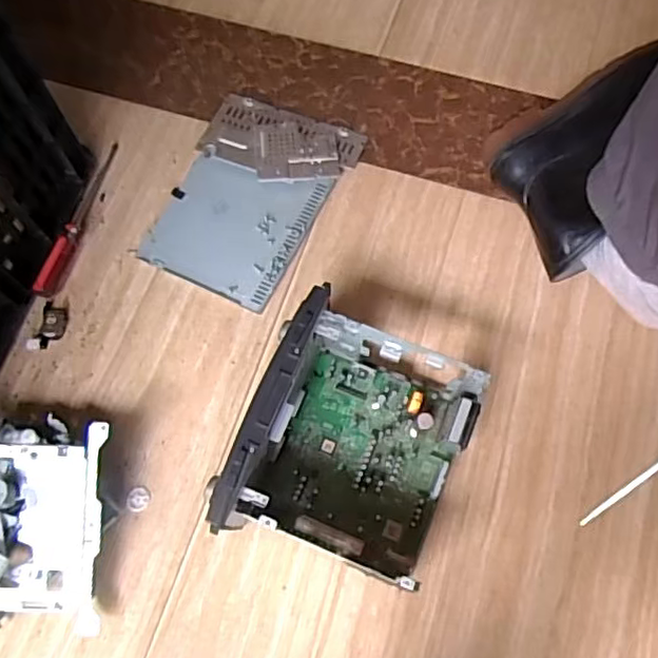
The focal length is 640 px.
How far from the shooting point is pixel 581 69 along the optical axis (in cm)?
75.7

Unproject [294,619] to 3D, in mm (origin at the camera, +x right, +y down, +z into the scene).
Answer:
(-30, 257, 561)

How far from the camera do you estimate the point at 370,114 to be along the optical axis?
0.743m

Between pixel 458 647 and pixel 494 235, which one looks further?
pixel 494 235

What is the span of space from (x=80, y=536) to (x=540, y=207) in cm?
53.1

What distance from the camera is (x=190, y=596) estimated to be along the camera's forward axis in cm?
57.0

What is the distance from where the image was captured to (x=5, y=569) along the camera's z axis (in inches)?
21.58

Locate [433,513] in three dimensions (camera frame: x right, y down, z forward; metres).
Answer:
(0.097, 0.169, 0.585)

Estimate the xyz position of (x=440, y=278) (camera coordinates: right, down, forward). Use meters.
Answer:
(0.117, -0.053, 0.670)

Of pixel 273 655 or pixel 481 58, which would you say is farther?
pixel 481 58

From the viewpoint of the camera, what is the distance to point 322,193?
706 millimetres

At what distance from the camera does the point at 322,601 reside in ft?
1.853

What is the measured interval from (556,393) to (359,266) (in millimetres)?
237

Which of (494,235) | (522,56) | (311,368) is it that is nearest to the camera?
(311,368)

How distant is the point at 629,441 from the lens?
1.987 feet

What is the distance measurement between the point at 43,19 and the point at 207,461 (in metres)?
0.578

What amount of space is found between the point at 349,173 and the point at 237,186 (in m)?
0.126

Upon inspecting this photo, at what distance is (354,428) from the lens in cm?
59.9

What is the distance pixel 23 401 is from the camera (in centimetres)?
64.1

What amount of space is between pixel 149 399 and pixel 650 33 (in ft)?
2.351

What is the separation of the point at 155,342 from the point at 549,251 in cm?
41.4

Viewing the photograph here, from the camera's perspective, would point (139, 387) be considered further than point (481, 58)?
No

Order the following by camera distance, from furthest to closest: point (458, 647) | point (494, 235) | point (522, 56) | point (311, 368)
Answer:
point (522, 56)
point (494, 235)
point (311, 368)
point (458, 647)
